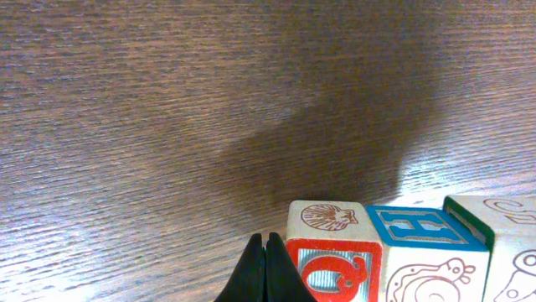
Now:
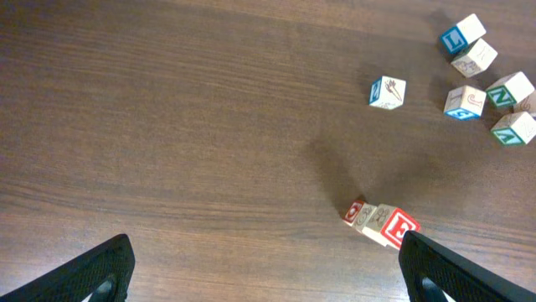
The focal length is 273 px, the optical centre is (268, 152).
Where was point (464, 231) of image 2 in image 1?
out of view
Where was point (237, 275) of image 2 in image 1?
out of view
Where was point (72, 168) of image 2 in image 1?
out of view
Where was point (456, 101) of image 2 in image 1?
out of view
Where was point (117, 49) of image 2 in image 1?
out of view
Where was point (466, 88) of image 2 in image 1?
out of view
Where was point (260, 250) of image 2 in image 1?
out of view
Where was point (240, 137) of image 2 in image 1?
out of view
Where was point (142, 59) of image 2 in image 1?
out of view
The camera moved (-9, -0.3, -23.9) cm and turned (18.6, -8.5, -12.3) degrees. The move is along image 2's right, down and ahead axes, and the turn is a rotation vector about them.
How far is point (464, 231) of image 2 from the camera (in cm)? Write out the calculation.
Match in image 1: out of view, so can't triangulate
Depth ~ 34.8 cm
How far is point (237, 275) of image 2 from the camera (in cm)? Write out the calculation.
Match in image 1: out of view, so can't triangulate
Depth ~ 32.1 cm
